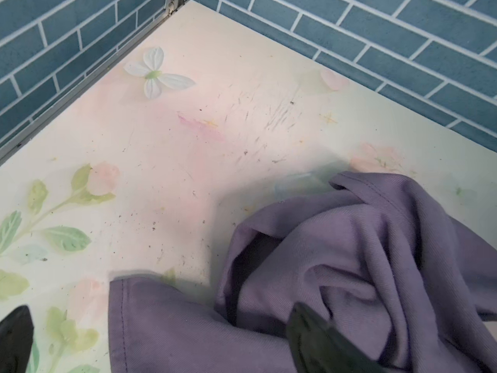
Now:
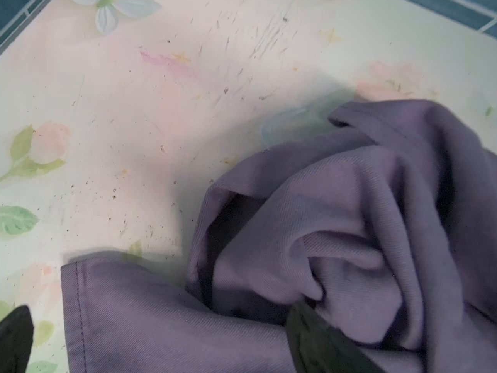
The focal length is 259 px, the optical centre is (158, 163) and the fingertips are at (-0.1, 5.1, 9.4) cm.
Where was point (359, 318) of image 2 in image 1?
[359, 337]
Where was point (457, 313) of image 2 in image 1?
[433, 336]
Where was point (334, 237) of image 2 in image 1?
[337, 272]
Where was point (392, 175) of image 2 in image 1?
[379, 227]
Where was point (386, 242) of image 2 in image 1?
[377, 277]
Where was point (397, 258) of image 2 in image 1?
[386, 290]
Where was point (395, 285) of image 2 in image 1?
[385, 312]
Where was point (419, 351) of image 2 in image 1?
[407, 368]
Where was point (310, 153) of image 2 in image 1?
[316, 206]
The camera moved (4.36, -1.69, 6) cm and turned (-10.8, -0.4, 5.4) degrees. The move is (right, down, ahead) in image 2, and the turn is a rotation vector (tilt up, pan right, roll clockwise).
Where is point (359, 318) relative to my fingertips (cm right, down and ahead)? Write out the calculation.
In image 1: (359, 337)
Lens distortion: small
Without the rotation = (359, 337) rotated by (10.8, 0.4, -5.4) degrees = (355, 257)
Disparity in y = 257 − 318 = -61 px
Pixels from centre = 257 − 163 = 94 px
Depth = (focal length × move down − pixels from centre × move ahead) ÷ disparity = (259 × (-1.69) − 94 × 6) ÷ (-61) = (-437.71 − 564) ÷ (-61) = -1001.71 ÷ (-61) = 16.4 cm
Right of the camera ≈ 12.7 cm
Down from the camera ≈ 9.1 cm
From the fingertips = (right, down, depth) − fingertips = (12.7, 9.1, 16.4) − (-0.1, 5.1, 9.4) = (12.8, 4.0, 7.0) cm
Would the fingertips close on that exact spot? no
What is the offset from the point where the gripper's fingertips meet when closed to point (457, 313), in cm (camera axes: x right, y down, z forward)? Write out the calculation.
In image 1: (433, 336)
Lens distortion: small
Without the rotation = (433, 336) rotated by (10.8, 0.4, -5.4) degrees = (424, 250)
Disparity in y = 250 − 313 = -63 px
Pixels from centre = 250 − 163 = 87 px
Depth = (focal length × move down − pixels from centre × move ahead) ÷ disparity = (259 × (-1.69) − 87 × 6) ÷ (-63) = (-437.71 − 522) ÷ (-63) = -959.71 ÷ (-63) = 15.2 cm
Right of the camera ≈ 17.6 cm
Down from the camera ≈ 8.1 cm
From the fingertips = (right, down, depth) − fingertips = (17.6, 8.1, 15.2) − (-0.1, 5.1, 9.4) = (17.7, 3.0, 5.8) cm
Would the fingertips close on that exact spot? no
